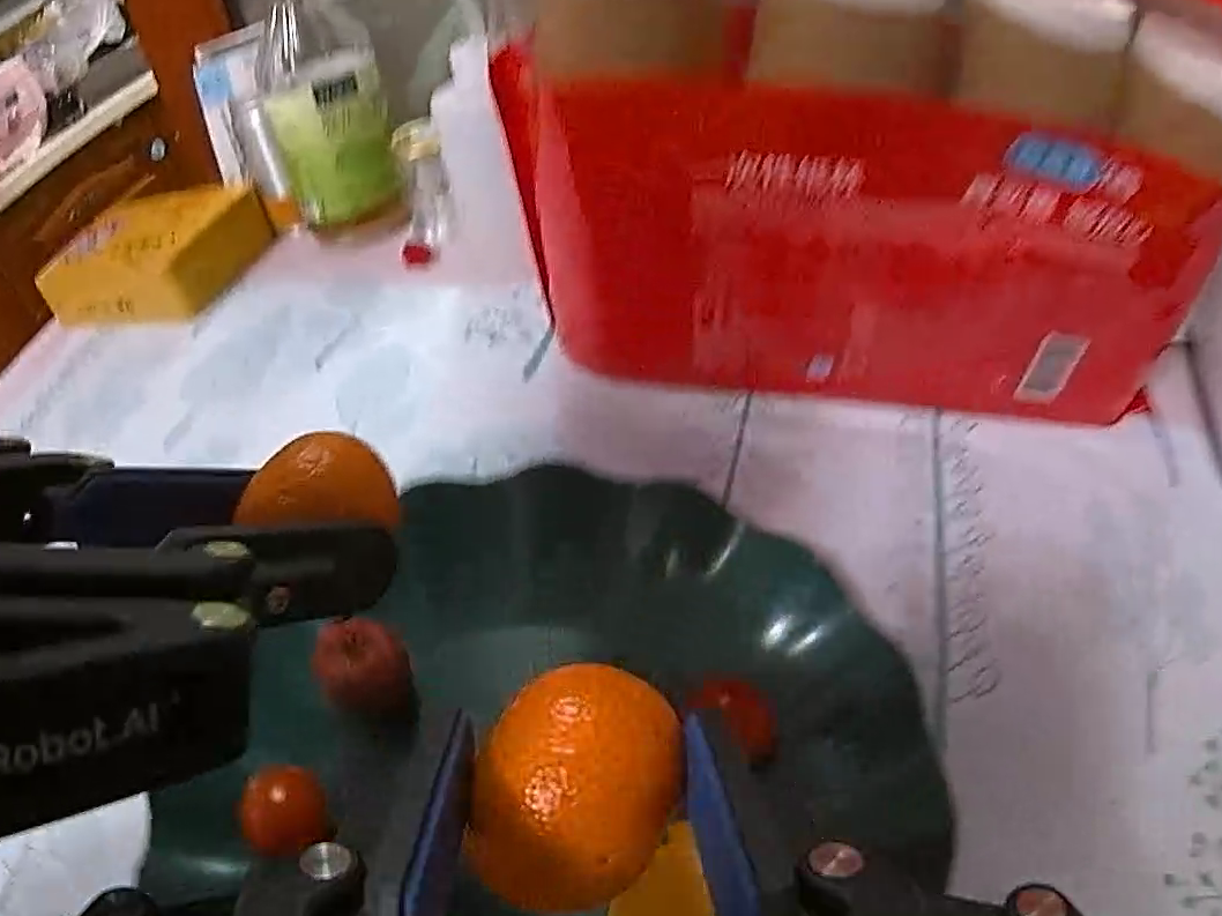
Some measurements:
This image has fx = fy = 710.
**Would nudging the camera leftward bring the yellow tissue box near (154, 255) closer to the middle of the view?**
yes

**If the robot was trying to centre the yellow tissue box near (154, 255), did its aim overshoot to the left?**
no

